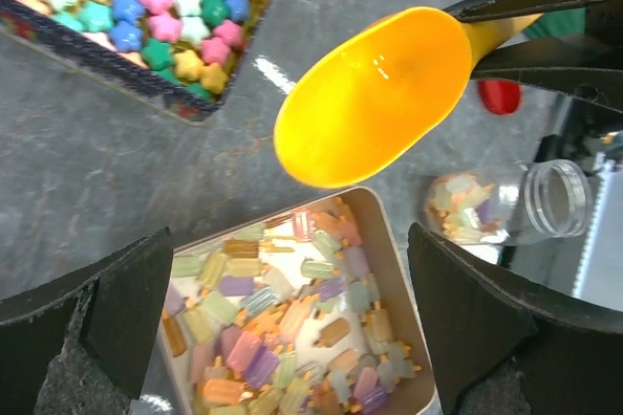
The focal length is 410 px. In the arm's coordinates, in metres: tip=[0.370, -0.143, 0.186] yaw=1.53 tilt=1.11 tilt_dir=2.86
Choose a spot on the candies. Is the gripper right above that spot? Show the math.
Candies: pixel (287, 342)
Spot straight below the gripper: (196, 248)
Gap right in the image ≈ 0.077 m
Gap up in the image ≈ -0.072 m
Image right, in the arm's axes = (cos(yaw), sin(yaw)) = (cos(1.53), sin(1.53)) = (0.041, 0.999)
Image up, in the arm's axes = (-sin(yaw), cos(yaw)) = (-0.999, 0.041)
Move = gap right × image right + gap up × image up = 0.077 × (0.041, 0.999) + (-0.072) × (-0.999, 0.041) = (0.075, 0.074) m
Target = tip + move = (0.370, -0.143) + (0.075, 0.074) = (0.445, -0.069) m
Length of the move = √(0.075² + 0.074²) = 0.105 m
Lined up (within 0.02 m)? 0.105 ≥ 0.02, so no
